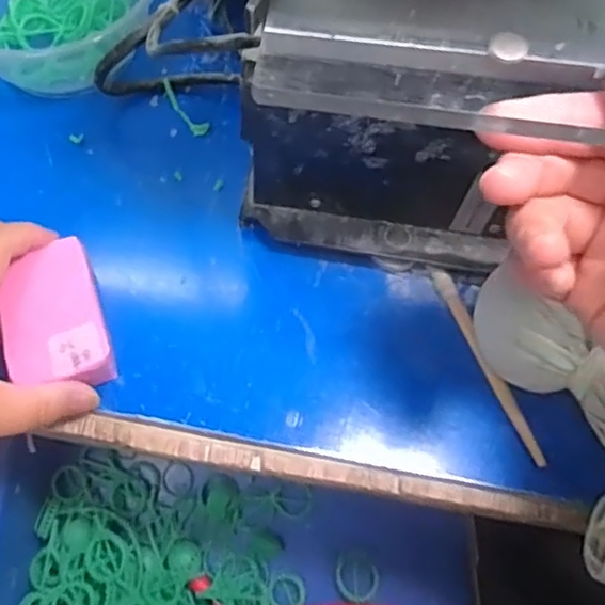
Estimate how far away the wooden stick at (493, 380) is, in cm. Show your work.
Edge pixels: (435, 269), (545, 467)
True span ≈ 10.4 cm
Apparent span = √((545 − 435)² + (467 − 269)²) = 227 px
Focal length ≈ 670 px
Depth = focal length × true span ÷ apparent span = 670 × 10.4 ÷ 227 = 30.7 cm
